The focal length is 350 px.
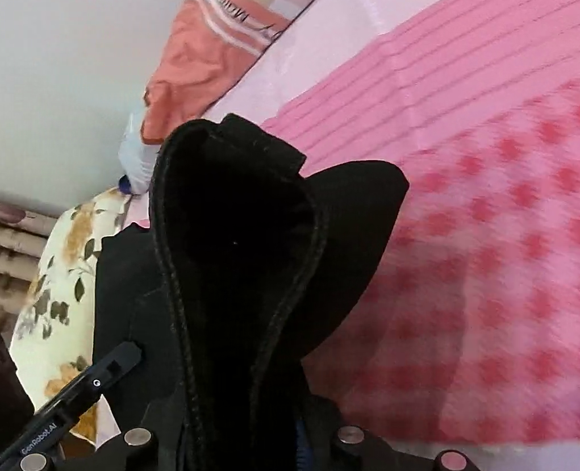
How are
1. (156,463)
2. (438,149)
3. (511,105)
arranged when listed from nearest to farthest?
(156,463), (511,105), (438,149)

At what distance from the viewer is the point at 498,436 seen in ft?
0.364

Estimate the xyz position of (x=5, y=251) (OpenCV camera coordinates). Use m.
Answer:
(-0.941, 0.026, 0.882)

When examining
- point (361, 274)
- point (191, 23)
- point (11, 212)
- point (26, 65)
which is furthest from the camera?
point (11, 212)

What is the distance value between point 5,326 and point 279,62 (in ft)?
3.868

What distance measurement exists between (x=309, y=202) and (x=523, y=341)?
0.361 ft

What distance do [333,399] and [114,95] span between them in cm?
75.1

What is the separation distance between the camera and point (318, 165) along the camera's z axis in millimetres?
269

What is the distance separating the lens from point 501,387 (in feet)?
0.392

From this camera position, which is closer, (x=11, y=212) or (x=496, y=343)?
(x=496, y=343)

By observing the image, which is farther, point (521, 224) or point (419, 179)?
point (419, 179)

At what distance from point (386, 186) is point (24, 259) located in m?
1.214

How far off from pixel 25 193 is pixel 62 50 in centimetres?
67.8

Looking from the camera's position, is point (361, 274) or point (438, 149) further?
point (438, 149)

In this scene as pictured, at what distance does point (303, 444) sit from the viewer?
0.241 feet

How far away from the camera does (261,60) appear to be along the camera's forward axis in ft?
1.417

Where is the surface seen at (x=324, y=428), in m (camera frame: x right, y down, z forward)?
(0.010, 0.048, 0.079)

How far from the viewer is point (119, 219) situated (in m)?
0.732

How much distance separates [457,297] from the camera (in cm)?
15.3

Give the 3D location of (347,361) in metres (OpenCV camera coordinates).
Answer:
(0.035, 0.072, 0.192)

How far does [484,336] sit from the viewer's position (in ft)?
0.443

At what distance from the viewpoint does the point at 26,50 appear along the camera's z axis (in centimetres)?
49.3

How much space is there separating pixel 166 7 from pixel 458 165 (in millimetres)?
569
